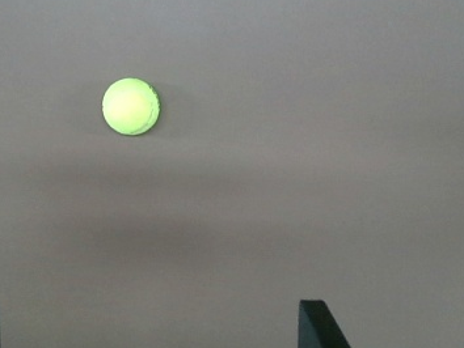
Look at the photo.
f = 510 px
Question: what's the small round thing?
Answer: It's a yellow-green ball that looks like a tennis ball.

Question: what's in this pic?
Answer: A small yellow-green ball on a plain grey-brown surface, with a dark gripper tip poking in at the bottom edge.

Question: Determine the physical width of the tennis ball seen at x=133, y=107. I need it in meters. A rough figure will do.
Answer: approx. 0.07 m

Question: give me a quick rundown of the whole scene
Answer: The view is mostly a bare grey-brown surface with soft, blurry shading across it. A bright yellow-green ball sits toward the upper left. A dark pointed piece, likely part of the gripper, shows at the bottom right of centre.

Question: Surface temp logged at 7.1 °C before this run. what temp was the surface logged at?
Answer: It was logged at 7.1 °C.

